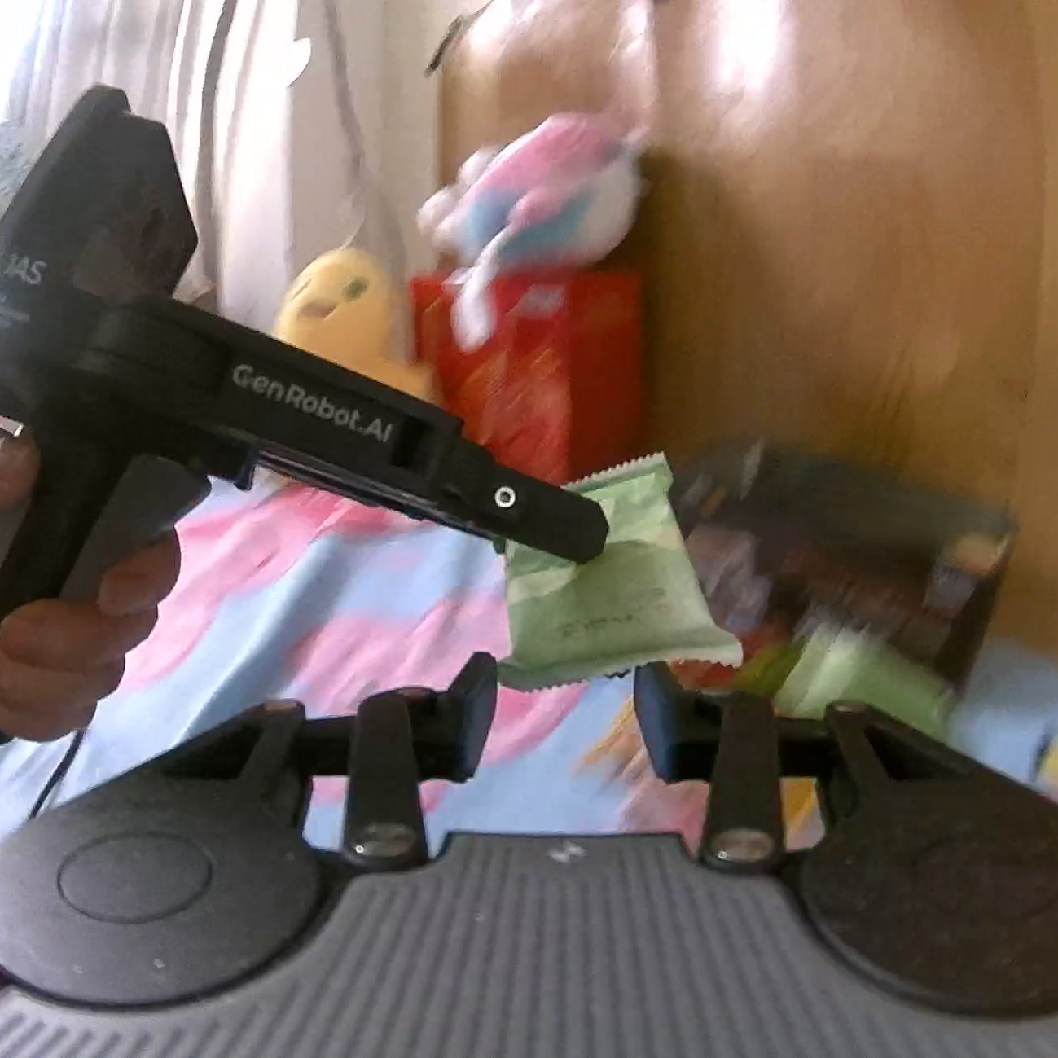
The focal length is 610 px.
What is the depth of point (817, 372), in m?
0.379
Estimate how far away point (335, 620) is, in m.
0.349
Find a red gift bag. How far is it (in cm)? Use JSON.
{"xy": [548, 394], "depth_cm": 46.0}
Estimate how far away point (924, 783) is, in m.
0.061
